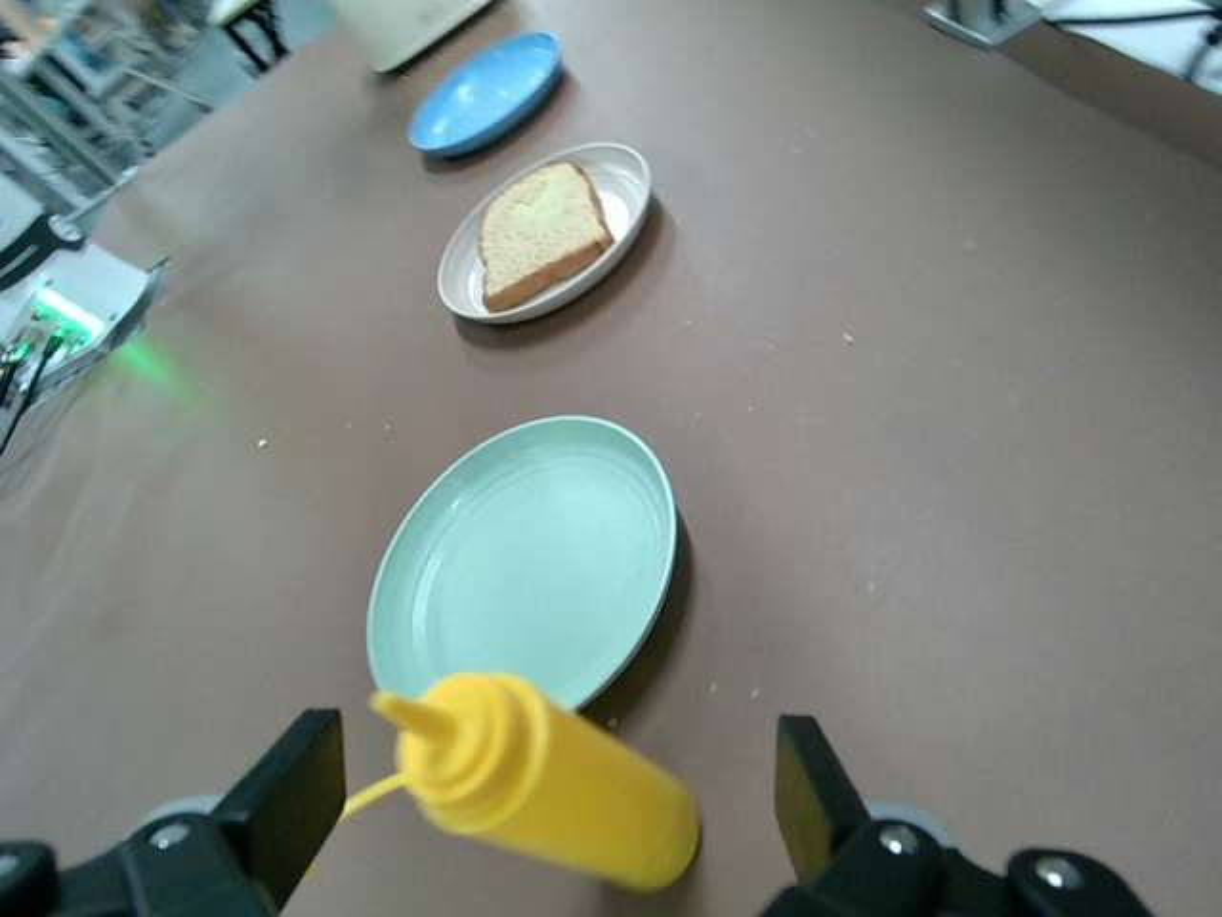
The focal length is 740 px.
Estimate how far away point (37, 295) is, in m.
0.951
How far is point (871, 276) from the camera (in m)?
0.444
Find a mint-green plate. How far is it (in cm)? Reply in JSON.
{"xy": [527, 568], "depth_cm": 42.9}
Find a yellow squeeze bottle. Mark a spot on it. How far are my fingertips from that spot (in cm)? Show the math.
Where the fingertips would meet: pixel (567, 730), depth ≈ 16.4 cm
Yellow squeeze bottle: pixel (506, 768), depth ≈ 20.4 cm
Forward = object depth - fingertip depth = 20.4 - 16.4 = 4.0 cm
Right of the fingertips ≈ -1.9 cm
Down from the fingertips ≈ 2.5 cm
Total distance = √(forward² + right² + down²) = √(4.0² + (-1.9)² + 2.5²) = 5.1 cm
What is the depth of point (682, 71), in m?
0.695
